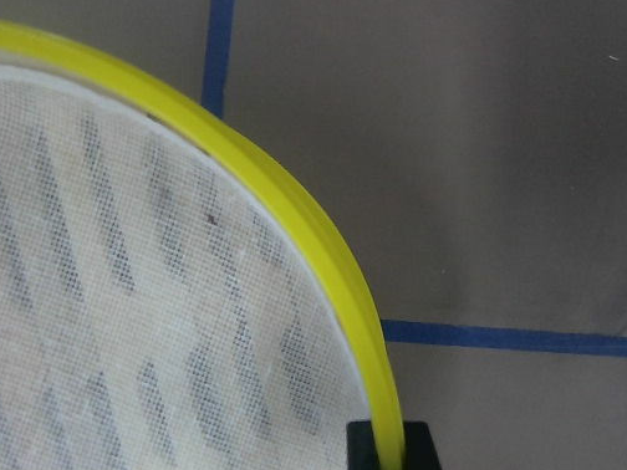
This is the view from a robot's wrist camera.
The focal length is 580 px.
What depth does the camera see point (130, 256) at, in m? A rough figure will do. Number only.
0.16
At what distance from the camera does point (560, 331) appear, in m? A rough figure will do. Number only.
0.28
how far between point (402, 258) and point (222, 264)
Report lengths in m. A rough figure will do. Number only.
0.13
